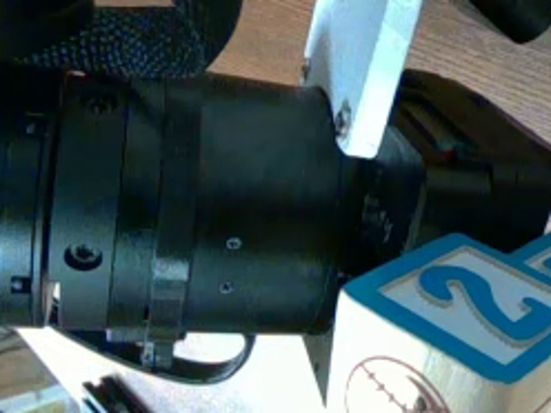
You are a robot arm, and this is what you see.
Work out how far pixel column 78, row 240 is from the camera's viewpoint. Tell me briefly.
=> 13.8 cm.
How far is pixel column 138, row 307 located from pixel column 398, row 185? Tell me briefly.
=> Around 5.5 cm, point to point.
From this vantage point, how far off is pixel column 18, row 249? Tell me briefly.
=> Roughly 13.8 cm.
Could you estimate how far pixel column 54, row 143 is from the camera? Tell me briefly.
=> 13.9 cm from the camera.
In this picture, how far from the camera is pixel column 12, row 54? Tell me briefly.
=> Close to 12.0 cm.
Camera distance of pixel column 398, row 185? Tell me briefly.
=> I'd estimate 13.1 cm.
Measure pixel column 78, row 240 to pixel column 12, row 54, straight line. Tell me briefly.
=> Straight line: 3.5 cm.
